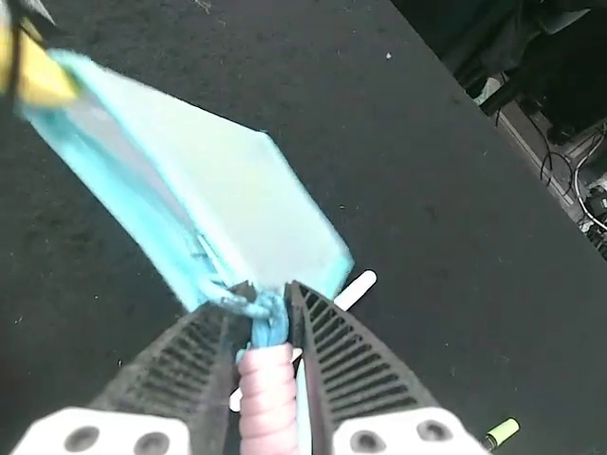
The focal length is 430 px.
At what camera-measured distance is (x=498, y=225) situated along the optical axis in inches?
15.26

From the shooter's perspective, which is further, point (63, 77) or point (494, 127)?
point (494, 127)

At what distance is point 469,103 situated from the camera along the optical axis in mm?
428

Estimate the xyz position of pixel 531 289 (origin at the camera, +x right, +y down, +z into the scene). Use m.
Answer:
(0.202, 0.059, 0.374)

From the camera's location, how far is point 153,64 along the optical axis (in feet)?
1.139

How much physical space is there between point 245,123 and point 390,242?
0.153 meters

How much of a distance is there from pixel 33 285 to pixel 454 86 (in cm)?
39.9

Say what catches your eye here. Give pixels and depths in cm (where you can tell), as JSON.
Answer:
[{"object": "white stick", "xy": [357, 284], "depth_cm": 32.4}, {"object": "pouch", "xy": [236, 198]}]

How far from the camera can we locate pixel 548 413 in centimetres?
34.1

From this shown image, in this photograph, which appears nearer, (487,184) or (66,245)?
(66,245)

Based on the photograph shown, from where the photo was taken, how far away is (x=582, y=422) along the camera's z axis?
1.135 feet

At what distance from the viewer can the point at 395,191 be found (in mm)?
370

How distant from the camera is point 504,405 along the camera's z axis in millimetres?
333

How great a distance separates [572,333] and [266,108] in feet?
1.061

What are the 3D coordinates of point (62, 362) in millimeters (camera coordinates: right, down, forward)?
(-142, 85, 261)

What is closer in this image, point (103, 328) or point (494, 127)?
point (103, 328)

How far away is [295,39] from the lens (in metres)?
0.395

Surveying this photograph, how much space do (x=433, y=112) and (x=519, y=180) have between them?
10.4 centimetres
